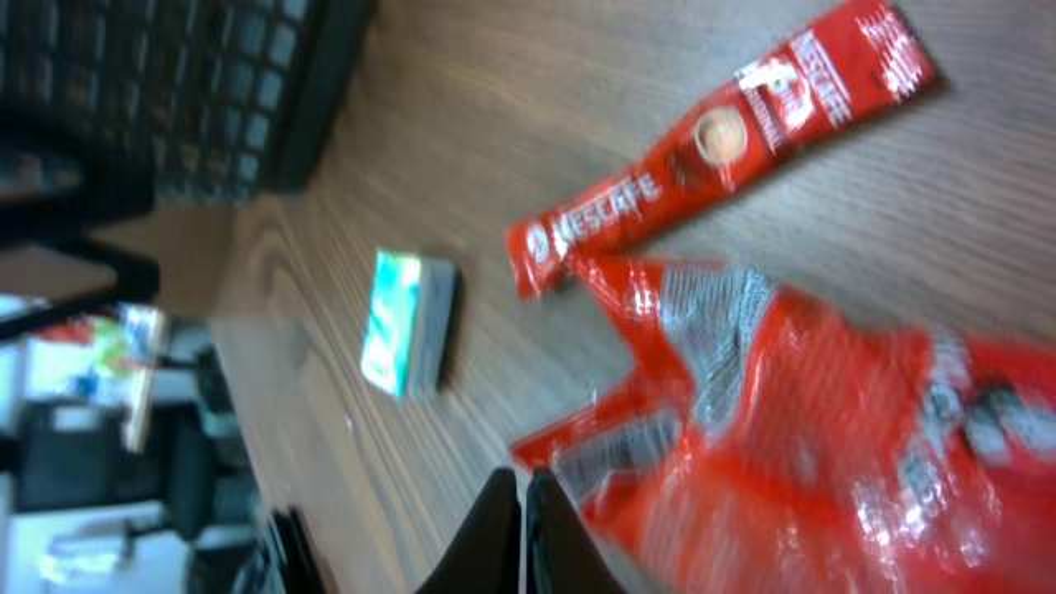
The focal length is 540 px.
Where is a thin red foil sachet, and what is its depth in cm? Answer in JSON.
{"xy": [848, 66], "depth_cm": 14.6}
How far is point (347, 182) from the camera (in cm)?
41.3
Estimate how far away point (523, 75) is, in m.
0.265
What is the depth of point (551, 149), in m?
0.245
